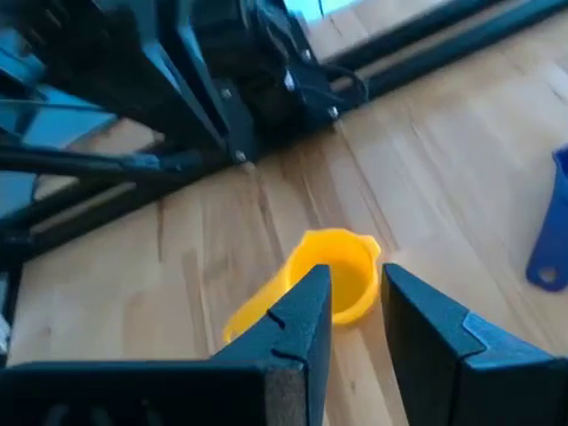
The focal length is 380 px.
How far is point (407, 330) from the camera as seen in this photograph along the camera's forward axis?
79mm

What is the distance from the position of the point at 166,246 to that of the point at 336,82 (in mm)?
262

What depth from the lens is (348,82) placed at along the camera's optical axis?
1.399 feet

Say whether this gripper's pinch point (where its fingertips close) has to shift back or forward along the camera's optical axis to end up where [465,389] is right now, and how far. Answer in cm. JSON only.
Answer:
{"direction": "back", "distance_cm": 5.3}

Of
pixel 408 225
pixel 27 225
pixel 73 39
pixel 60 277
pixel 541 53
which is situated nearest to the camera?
pixel 73 39

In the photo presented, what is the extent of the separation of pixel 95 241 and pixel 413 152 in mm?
373

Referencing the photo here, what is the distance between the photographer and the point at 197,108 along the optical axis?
0.623 ft

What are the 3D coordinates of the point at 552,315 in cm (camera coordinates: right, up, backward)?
(18.9, -7.3, -25.1)

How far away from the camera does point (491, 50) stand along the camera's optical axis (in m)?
0.385

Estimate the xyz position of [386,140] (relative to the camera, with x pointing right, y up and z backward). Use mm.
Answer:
(104, 74, -380)

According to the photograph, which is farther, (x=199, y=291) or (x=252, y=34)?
(x=199, y=291)

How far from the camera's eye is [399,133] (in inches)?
14.88

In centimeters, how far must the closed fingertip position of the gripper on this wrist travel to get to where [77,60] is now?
14.2

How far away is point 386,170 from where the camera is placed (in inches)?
14.26

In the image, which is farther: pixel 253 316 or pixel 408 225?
pixel 408 225

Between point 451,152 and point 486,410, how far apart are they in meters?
0.334

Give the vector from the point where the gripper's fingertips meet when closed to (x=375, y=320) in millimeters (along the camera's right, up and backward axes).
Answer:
(52, -66, -191)

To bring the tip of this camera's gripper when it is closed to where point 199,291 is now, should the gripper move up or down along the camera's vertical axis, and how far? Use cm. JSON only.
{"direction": "down", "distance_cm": 5.7}

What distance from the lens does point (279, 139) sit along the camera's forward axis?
1.338ft

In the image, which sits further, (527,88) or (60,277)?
(60,277)

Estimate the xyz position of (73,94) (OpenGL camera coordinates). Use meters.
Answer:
(-0.090, 0.051, -0.174)

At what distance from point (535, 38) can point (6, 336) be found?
65.0 centimetres

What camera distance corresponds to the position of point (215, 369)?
0.035 metres

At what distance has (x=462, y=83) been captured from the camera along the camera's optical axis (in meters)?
0.379

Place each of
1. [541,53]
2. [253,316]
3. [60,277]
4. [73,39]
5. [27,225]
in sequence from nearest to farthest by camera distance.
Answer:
[73,39]
[253,316]
[541,53]
[60,277]
[27,225]

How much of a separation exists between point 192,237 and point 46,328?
18.4cm

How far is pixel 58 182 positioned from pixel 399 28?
48.1 cm
